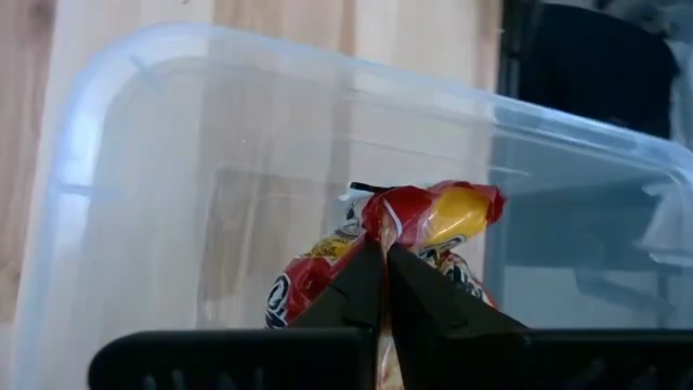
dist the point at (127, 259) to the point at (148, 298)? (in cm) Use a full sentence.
The distance of the point at (127, 259) from the point at (148, 298) is about 3 cm.
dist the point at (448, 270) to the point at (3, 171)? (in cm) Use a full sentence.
The distance of the point at (448, 270) from the point at (3, 171) is about 25 cm.
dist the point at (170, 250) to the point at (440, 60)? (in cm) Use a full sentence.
The distance of the point at (170, 250) from the point at (440, 60) is about 26 cm.
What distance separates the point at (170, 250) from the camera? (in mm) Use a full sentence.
From where the picture was taken, the point at (170, 250) is about 229 mm away.
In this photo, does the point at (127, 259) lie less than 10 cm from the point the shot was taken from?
no
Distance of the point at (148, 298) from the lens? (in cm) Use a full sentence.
The point at (148, 298) lies at roughly 23 cm from the camera.
